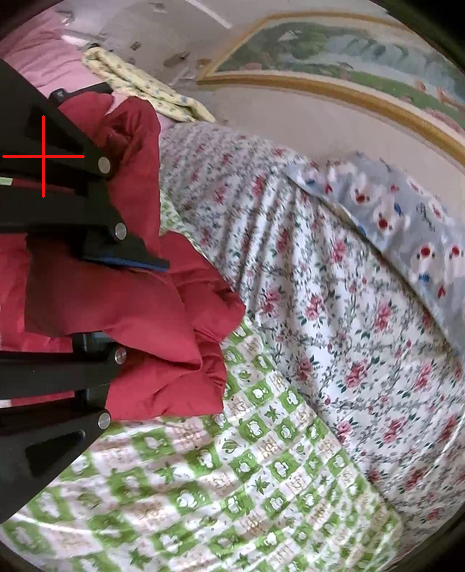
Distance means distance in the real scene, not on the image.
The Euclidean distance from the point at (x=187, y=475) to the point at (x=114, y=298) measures 23 cm.
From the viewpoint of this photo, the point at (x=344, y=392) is 31 cm away.
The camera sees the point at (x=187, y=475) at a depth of 18 cm.
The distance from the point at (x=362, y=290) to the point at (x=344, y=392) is 19 cm.
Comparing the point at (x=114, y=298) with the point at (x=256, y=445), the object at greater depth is the point at (x=256, y=445).
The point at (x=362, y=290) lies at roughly 33 cm from the camera.
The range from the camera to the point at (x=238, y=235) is 46 cm.
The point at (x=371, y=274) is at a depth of 33 cm.
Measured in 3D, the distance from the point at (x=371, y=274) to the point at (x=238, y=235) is 28 cm.
